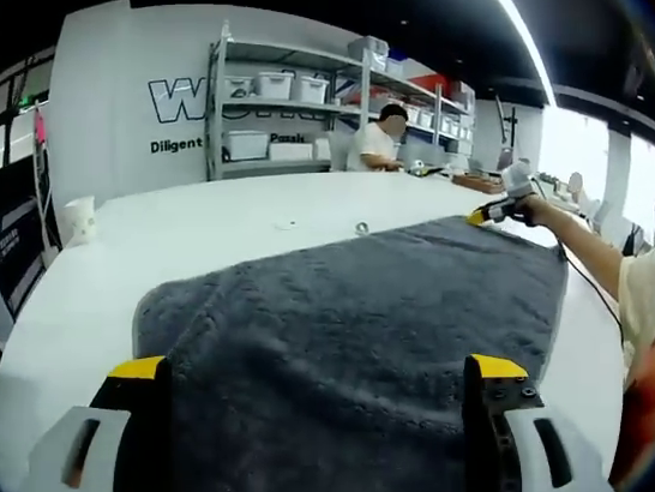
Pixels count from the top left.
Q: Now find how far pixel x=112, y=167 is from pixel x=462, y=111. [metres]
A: 5.23m
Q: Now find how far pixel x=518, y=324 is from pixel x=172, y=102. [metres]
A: 2.78m
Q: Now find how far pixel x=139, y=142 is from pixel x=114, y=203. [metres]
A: 1.78m
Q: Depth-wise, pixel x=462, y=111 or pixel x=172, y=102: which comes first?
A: pixel x=172, y=102
